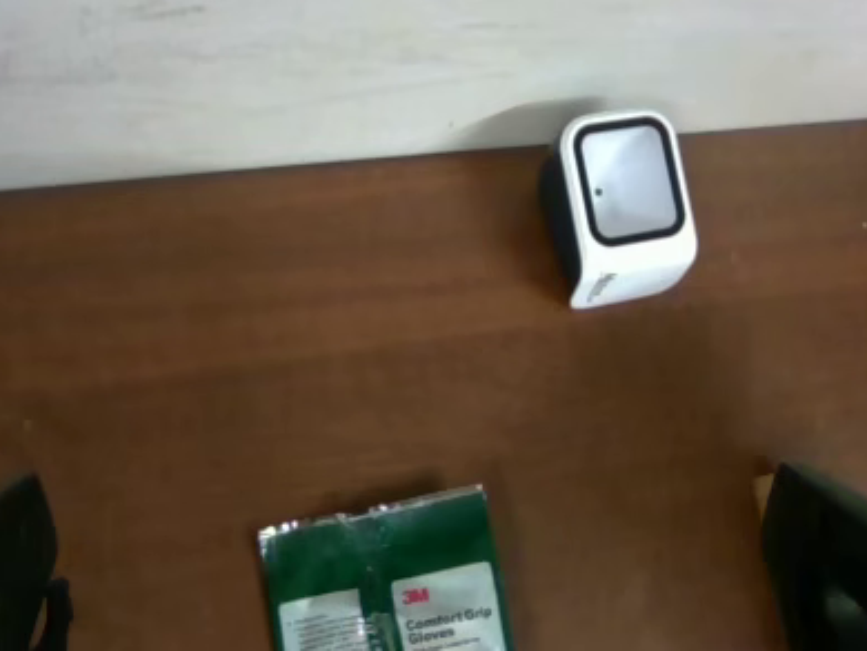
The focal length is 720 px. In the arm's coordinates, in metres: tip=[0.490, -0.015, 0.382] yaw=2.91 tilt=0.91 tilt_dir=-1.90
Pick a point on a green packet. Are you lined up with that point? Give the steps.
Green packet: at (383, 574)
Going straight down, the gripper lands at: (336, 578)
Gap right in the picture ≈ 0.028 m
Gap up in the picture ≈ 0.004 m
Picture right, in the arm's axes = (cos(yaw), sin(yaw)) = (cos(2.91), sin(2.91)) = (-0.973, 0.230)
Picture up, in the arm's axes = (-sin(yaw), cos(yaw)) = (-0.230, -0.973)
Move = gap right × picture right + gap up × picture up = 0.028 × (-0.973, 0.230) + 0.004 × (-0.230, -0.973) = (-0.028, 0.003) m
New position = tip + move = (0.490, -0.015) + (-0.028, 0.003) = (0.462, -0.012) m
Length of the move = √((-0.028)² + 0.003²) = 0.028 m
Lined up (within 0.02 m)? 0.028 ≥ 0.02, so no
